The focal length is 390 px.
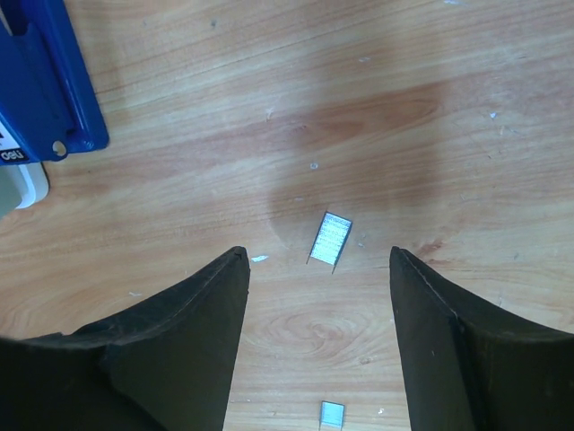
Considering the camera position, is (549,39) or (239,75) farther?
(239,75)

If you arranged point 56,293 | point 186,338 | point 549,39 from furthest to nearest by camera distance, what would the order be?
point 56,293, point 549,39, point 186,338

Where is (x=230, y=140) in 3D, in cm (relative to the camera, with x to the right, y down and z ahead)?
(-2.3, -3.1, 16.3)

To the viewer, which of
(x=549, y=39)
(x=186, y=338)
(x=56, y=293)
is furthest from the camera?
(x=56, y=293)

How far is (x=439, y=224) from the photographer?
0.153 meters

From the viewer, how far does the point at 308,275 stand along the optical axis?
0.593 ft

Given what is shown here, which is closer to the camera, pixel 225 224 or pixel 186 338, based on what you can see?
pixel 186 338

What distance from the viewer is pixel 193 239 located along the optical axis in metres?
0.190

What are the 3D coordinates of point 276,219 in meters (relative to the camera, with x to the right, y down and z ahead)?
(-0.004, 0.002, 0.173)

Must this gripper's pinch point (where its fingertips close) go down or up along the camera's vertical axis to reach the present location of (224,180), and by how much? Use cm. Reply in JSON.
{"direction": "up", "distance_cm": 3.2}

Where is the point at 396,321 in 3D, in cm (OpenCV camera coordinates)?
(3.8, 3.7, 13.0)

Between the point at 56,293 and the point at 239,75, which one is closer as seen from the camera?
the point at 239,75

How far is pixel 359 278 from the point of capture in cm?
17.4

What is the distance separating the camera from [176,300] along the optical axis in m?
0.097

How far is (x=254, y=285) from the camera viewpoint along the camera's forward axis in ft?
0.630

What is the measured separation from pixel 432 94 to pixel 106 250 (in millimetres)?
175

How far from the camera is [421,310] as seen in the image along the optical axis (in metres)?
0.096

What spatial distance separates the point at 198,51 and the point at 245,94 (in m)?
0.024

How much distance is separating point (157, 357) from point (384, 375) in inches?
6.11

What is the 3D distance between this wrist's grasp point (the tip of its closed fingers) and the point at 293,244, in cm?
2.7

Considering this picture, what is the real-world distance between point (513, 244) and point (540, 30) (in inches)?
3.11

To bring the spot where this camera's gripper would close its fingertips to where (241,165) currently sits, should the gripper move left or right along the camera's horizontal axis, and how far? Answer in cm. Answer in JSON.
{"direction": "left", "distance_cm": 2.6}

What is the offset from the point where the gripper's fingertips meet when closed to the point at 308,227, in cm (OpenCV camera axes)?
(0.3, -1.2, 2.1)

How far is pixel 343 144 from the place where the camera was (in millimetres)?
150

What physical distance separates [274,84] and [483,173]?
0.087 m

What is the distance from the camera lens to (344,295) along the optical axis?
18.0 centimetres
